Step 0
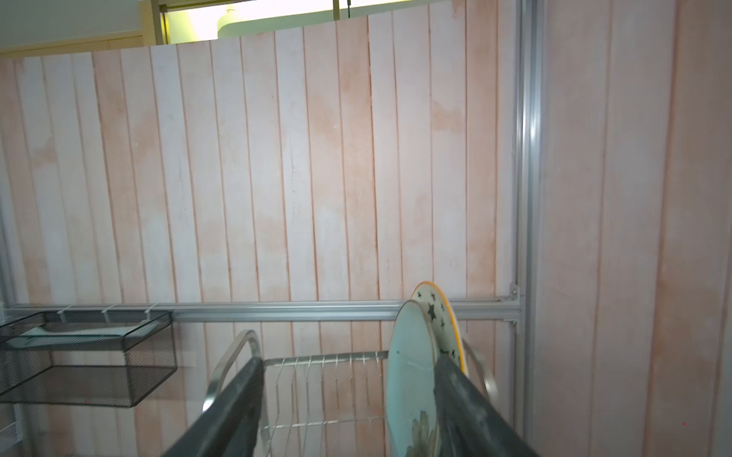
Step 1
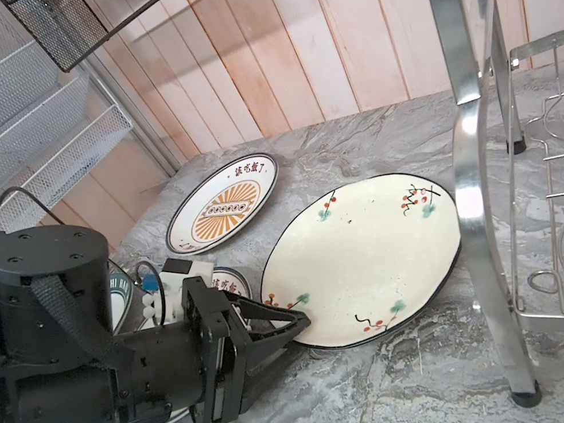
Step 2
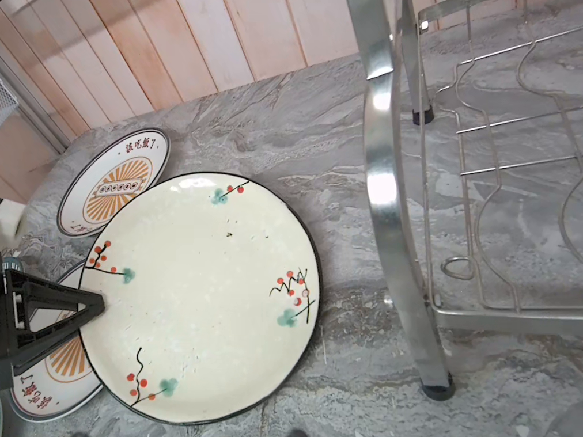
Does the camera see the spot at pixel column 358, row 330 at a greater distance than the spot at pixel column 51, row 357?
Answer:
no
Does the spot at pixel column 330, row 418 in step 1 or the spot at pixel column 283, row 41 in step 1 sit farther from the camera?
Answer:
The spot at pixel column 283, row 41 in step 1 is the more distant one.
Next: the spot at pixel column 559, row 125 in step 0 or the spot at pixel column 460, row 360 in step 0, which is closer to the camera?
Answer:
The closer one is the spot at pixel column 460, row 360 in step 0.
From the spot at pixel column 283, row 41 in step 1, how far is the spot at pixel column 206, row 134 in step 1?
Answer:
Around 28.0 cm, point to point.
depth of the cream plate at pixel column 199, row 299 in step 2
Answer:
I'd say 32.2 cm.
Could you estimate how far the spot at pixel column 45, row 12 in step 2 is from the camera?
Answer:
The spot at pixel column 45, row 12 in step 2 sits about 56.0 cm away.
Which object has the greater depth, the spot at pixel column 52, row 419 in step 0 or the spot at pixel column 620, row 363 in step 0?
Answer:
I think the spot at pixel column 52, row 419 in step 0.
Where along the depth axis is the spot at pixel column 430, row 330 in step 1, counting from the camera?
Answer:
I'd say 28.0 cm.
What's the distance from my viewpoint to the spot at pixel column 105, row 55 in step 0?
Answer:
It's roughly 57.9 cm from the lens.
